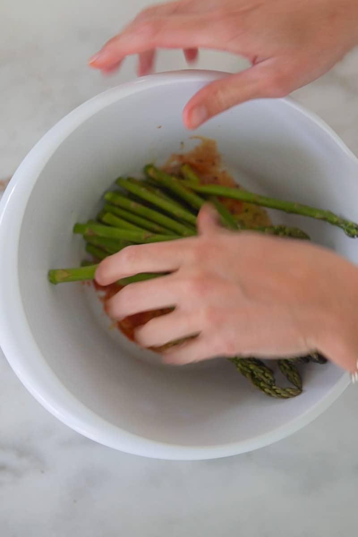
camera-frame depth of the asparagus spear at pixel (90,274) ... 20.2 inches
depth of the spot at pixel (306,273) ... 16.2 inches
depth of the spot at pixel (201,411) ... 20.2 inches
